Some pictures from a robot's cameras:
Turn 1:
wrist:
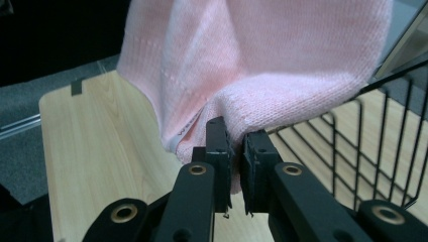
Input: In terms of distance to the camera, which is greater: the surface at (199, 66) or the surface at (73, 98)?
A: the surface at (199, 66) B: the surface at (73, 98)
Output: B
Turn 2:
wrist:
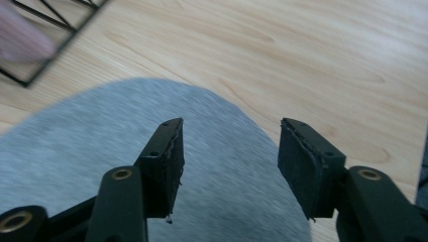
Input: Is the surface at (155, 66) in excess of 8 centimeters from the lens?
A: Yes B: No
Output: A
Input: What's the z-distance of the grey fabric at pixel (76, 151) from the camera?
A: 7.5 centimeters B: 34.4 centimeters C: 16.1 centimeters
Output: C
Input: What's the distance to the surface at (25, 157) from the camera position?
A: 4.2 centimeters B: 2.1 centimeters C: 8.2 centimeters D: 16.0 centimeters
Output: D
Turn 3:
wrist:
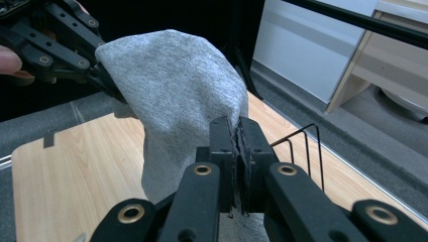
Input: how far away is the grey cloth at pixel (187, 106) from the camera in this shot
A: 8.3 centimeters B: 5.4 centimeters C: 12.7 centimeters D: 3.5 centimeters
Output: C
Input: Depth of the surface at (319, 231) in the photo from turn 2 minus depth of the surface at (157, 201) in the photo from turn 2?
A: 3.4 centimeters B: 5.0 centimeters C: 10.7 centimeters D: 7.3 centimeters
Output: D
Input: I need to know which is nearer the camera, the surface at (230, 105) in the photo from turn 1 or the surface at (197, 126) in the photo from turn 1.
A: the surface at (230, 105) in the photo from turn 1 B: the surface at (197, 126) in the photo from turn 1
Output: A
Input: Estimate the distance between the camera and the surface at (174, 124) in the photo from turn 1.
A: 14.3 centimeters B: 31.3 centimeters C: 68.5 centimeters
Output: A
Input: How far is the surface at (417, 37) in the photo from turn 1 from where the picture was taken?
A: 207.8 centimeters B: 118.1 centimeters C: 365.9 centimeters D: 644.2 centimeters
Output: B
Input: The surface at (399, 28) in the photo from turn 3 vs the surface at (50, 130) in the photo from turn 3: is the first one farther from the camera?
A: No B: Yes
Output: A
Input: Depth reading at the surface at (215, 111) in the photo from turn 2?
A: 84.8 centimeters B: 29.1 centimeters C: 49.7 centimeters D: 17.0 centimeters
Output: D
